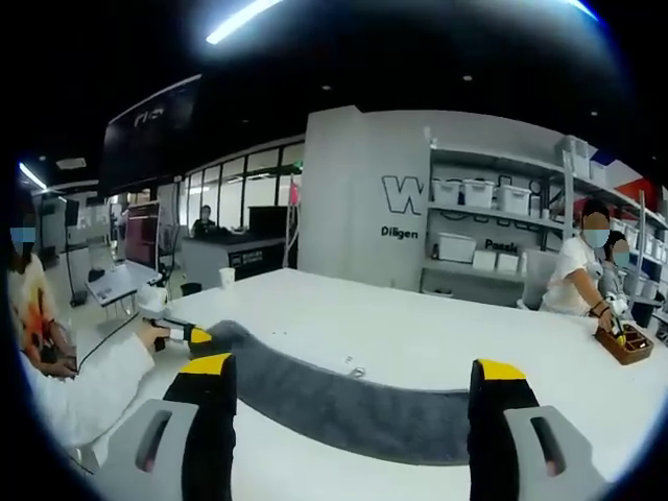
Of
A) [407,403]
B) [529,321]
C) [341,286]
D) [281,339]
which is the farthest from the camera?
[341,286]

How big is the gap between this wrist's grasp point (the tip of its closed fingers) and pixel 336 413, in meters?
0.274

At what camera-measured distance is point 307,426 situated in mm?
280

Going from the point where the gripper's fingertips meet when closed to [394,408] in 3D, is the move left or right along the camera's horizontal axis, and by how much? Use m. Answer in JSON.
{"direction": "right", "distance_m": 0.074}

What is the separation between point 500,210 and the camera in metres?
1.663

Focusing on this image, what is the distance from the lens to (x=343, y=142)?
2585mm

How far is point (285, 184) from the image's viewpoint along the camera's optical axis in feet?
12.220

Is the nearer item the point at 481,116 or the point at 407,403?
the point at 407,403

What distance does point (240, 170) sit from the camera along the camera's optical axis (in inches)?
162.99

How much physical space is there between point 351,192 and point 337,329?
2.302 metres

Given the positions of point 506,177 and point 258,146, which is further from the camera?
point 258,146

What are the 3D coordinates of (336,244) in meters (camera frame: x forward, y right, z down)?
(2.859, -0.122, -0.206)

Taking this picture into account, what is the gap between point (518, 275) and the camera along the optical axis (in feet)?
5.423

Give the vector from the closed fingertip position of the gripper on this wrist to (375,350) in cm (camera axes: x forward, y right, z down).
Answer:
(40.7, 6.4, 17.5)

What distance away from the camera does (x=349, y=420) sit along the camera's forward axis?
11.65 inches

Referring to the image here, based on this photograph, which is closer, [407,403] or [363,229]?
[407,403]

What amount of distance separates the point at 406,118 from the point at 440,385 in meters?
2.910

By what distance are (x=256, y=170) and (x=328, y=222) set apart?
2357mm

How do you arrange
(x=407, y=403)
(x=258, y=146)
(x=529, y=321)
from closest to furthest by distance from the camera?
(x=407, y=403) < (x=529, y=321) < (x=258, y=146)

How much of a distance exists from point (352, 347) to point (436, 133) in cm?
269.1

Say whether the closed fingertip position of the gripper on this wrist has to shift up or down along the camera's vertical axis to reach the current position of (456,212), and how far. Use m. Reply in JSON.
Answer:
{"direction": "up", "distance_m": 0.615}

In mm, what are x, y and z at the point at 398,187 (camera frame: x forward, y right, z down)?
(2551, 637, -896)

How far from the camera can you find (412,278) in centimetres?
262.9

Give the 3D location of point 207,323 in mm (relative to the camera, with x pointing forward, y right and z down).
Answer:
(567, -429, 193)

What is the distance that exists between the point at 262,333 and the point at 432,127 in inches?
110.70

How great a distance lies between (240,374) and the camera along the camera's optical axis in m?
0.374

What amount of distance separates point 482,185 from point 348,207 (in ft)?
5.345
